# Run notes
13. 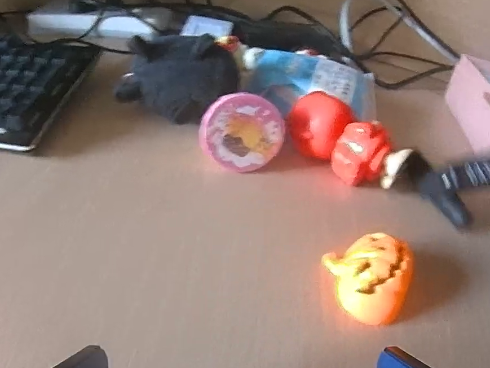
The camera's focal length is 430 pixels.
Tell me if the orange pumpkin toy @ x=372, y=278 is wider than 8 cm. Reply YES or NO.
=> NO
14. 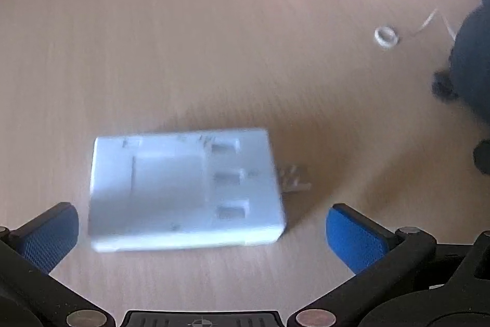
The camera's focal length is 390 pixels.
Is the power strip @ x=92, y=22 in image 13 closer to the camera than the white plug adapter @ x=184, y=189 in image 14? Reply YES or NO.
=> NO
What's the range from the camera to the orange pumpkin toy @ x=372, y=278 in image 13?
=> 21.7 cm
